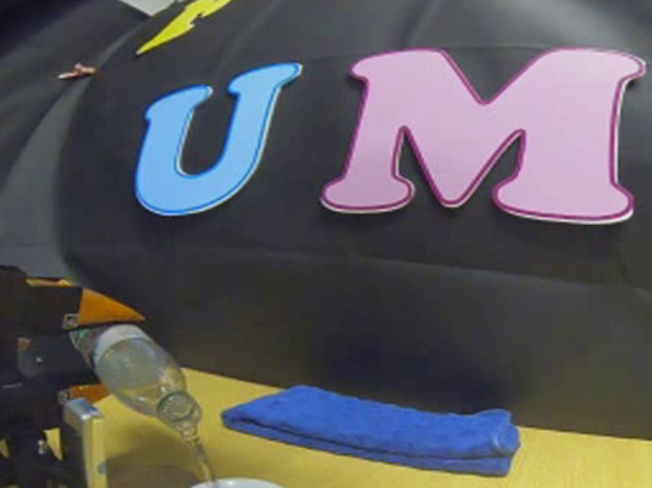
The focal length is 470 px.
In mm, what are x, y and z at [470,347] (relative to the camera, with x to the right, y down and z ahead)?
(180, 146, 535)

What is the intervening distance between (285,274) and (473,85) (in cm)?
39.1

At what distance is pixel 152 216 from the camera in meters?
0.82

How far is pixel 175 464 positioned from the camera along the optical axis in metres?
0.43

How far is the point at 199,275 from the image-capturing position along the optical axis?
2.518ft

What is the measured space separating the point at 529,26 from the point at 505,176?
0.28 meters

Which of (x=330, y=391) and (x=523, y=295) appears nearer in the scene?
(x=523, y=295)

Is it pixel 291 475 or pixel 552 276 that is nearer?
pixel 291 475

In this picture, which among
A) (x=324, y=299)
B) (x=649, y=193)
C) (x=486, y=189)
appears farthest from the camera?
(x=324, y=299)

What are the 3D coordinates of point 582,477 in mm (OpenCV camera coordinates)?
(241, 261, 339)

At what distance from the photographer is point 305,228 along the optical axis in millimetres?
657

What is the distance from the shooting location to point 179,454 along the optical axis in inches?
17.83

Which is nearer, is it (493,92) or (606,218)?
(606,218)

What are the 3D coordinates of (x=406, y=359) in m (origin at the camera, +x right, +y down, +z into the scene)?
(0.105, 0.175, 0.582)

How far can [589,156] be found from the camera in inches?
18.45

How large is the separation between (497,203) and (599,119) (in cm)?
17.7

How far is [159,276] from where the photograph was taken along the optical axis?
0.81 metres

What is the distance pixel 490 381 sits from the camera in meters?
0.52

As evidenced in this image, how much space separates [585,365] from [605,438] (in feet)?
0.39

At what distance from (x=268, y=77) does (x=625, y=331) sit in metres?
0.71

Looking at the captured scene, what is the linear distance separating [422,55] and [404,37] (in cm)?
6.0

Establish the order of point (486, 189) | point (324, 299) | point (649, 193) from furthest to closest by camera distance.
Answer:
point (324, 299) → point (486, 189) → point (649, 193)

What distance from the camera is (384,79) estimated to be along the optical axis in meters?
0.63
